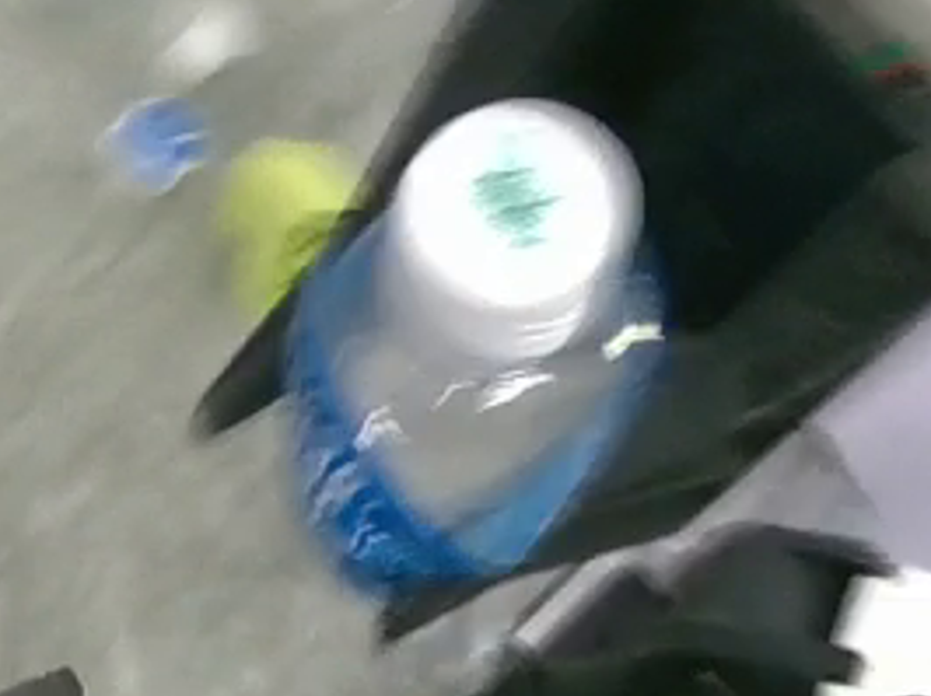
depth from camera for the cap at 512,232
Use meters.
0.182m
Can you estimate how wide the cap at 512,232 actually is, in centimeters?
3.1cm
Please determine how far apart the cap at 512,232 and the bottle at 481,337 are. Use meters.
0.015m
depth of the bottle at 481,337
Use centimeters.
18.9cm
